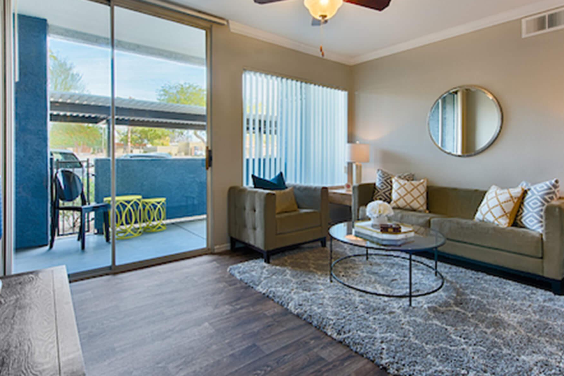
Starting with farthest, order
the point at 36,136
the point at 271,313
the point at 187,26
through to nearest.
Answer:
the point at 187,26, the point at 36,136, the point at 271,313

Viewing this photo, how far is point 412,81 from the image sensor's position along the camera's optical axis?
4.25 meters

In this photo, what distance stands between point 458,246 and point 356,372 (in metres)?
1.96

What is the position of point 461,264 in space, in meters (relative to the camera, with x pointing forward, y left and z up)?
(3.30, -1.87, -0.79)

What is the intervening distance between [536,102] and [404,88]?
158 cm

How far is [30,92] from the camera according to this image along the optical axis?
119 inches

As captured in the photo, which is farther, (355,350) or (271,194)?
(271,194)

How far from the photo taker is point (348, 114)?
202 inches

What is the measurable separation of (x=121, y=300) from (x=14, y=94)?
1860mm

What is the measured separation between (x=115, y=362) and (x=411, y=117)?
4.08 meters

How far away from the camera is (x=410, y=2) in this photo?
3145 mm

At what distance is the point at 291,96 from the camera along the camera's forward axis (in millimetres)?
4517

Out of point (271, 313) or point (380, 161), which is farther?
point (380, 161)

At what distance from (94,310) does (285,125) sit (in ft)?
9.83

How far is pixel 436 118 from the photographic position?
157 inches

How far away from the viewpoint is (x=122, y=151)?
3.36 m

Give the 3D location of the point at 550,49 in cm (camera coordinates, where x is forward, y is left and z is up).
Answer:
(306, -269, 138)

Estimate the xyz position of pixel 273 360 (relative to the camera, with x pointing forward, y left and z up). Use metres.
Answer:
(1.85, 0.04, -0.95)

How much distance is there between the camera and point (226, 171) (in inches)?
155

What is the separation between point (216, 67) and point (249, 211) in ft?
5.61

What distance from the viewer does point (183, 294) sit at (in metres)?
2.73

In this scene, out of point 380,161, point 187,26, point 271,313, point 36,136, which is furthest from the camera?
point 380,161

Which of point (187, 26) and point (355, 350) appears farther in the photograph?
point (187, 26)
